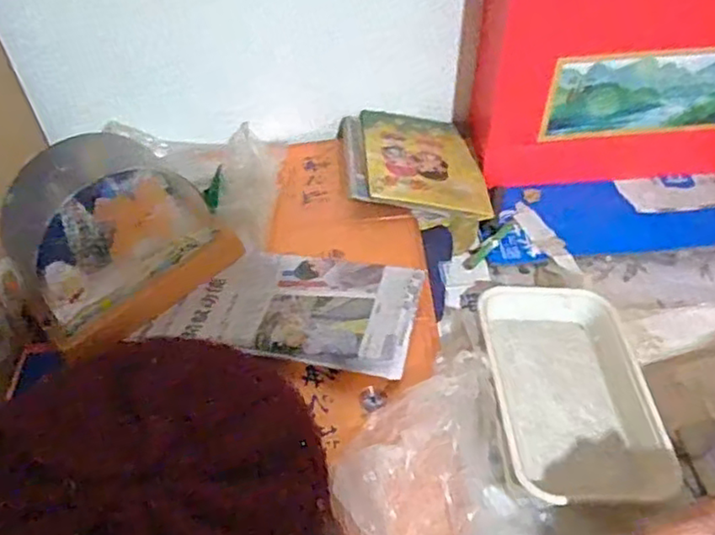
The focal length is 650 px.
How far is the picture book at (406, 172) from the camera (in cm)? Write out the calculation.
Edge pixels: (343, 156), (484, 178)
Physical size ≈ 13.3 cm
Size in pixels = √((484 − 343)² + (178 − 156)²) = 143 px
Depth = focal length × physical size ÷ size in pixels = 650 × 13.3 ÷ 143 = 60.5 cm
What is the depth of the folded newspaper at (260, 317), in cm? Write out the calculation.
Edge pixels: (133, 334), (401, 377)
Physical size ≈ 20.6 cm
Size in pixels = √((401 − 133)² + (377 − 334)²) = 271 px
Depth = focal length × physical size ÷ size in pixels = 650 × 20.6 ÷ 271 = 49.4 cm
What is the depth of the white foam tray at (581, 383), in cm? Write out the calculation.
Edge pixels: (576, 289), (576, 504)
Physical size ≈ 14.9 cm
Size in pixels = 504 − 289 = 215 px
Depth = focal length × physical size ÷ size in pixels = 650 × 14.9 ÷ 215 = 45.0 cm
